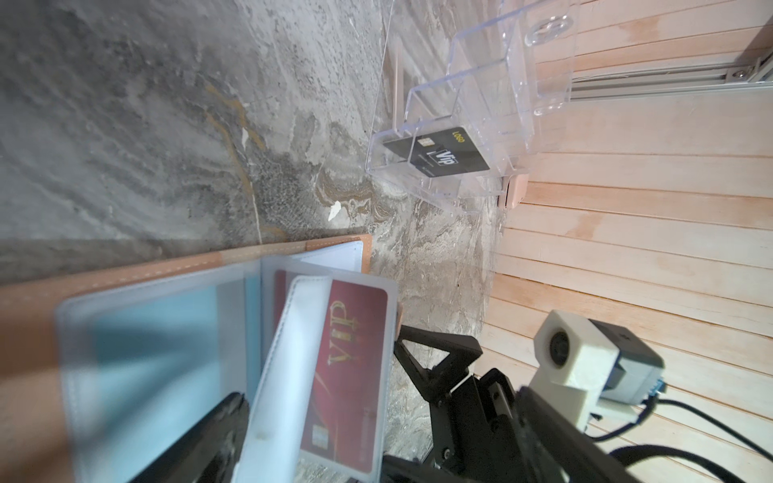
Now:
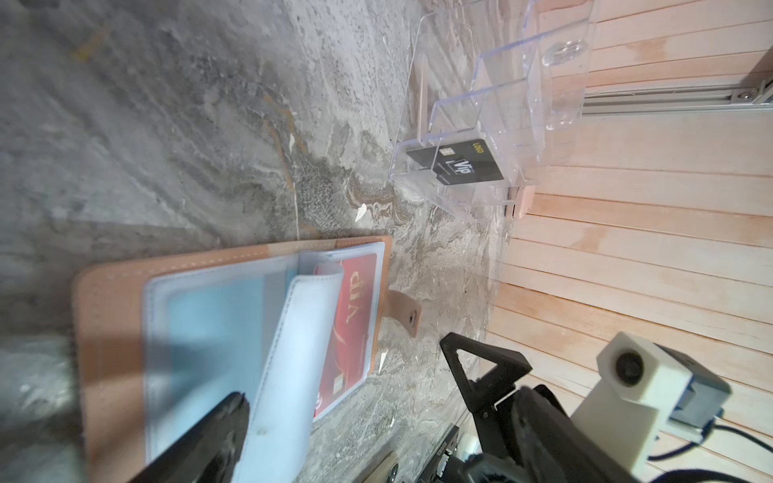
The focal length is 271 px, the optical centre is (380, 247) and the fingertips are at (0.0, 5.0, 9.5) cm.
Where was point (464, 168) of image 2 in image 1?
[446, 159]
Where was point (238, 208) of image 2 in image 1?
[182, 213]
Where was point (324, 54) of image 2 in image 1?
[278, 37]
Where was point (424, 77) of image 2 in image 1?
[399, 62]
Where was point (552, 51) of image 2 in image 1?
[535, 29]
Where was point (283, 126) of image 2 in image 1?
[232, 120]
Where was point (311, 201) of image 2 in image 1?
[273, 201]
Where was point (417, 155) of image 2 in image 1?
[396, 147]
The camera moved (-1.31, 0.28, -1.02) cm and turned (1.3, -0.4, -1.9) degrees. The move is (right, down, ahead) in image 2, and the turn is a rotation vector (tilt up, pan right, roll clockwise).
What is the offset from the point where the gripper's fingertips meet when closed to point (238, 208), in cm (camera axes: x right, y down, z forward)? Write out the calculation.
Match in image 1: (182, 213)
Lens distortion: small
With the camera's turn undone = (182, 213) rotated by (-1.3, 0.4, 1.9) degrees = (187, 213)
Parallax in x = 187 − 238 = -51 px
Pixels from centre = 187 − 380 = -193 px
Depth = (focal length × move right − pixels from centre × move ahead) ÷ parallax = (271 × (-1.31) − (-193) × (-1.02)) ÷ (-51) = (-355.01 − 196.86) ÷ (-51) = -551.87 ÷ (-51) = 10.8 cm
Right of the camera = (x − centre x) × depth ÷ focal length = (238 − 380) × 10.8 ÷ 271 = -5.7 cm
Down from the camera = (y − centre y) × depth ÷ focal length = (208 − 247) × 10.8 ÷ 271 = -1.6 cm
From the fingertips = (right, down, depth) − fingertips = (-5.7, -1.6, 10.8) − (0.0, 5.0, 9.5) = (-5.7, -6.6, 1.3) cm
Between the fingers? no
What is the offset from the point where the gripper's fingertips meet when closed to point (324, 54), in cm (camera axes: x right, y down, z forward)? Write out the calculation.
Match in image 1: (278, 37)
Lens distortion: small
With the camera's turn undone = (278, 37) rotated by (-1.3, 0.4, 1.9) degrees = (289, 44)
Parallax in x = 289 − 324 = -35 px
Pixels from centre = 289 − 380 = -91 px
Depth = (focal length × move right − pixels from centre × move ahead) ÷ parallax = (271 × (-1.31) − (-91) × (-1.02)) ÷ (-35) = (-355.01 − 92.82) ÷ (-35) = -447.83 ÷ (-35) = 12.8 cm
Right of the camera ≈ -2.6 cm
Down from the camera ≈ -8.6 cm
From the fingertips = (right, down, depth) − fingertips = (-2.6, -8.6, 12.8) − (0.0, 5.0, 9.5) = (-2.6, -13.6, 3.3) cm
Between the fingers? no
